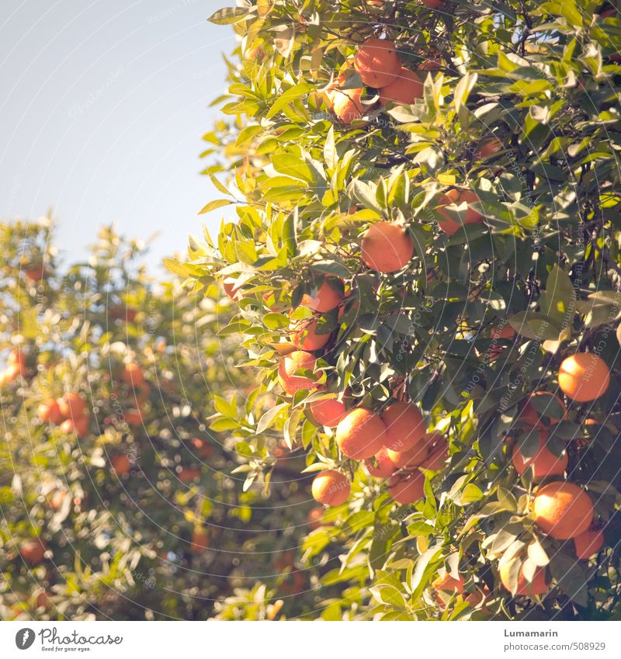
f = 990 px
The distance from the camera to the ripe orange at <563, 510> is 3.9 feet.
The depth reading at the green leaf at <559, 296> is 3.9 feet.
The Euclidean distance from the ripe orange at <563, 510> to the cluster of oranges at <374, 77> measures 2.0 feet.
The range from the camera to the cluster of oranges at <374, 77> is 4.3 feet.
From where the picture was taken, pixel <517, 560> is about 4.0 feet away.
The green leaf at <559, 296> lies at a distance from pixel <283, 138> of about 1.5 feet.
